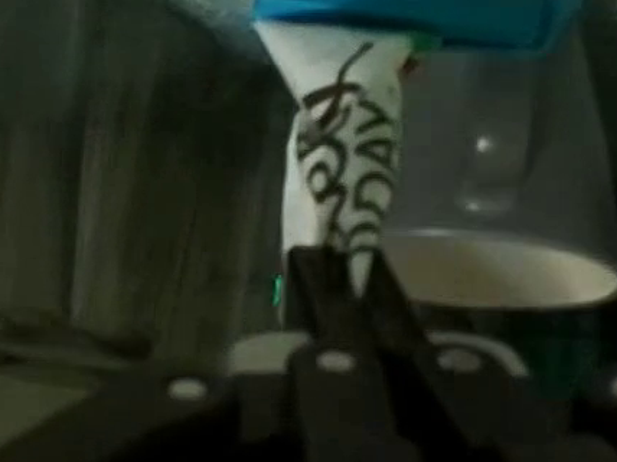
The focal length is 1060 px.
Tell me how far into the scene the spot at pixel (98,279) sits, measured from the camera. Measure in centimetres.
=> ~36.1 cm
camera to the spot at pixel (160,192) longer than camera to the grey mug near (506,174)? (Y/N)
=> Y
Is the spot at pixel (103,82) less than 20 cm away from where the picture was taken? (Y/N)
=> N
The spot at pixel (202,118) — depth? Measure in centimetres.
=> ~42.5 cm
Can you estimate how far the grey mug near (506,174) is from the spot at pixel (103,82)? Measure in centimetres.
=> ~15.0 cm
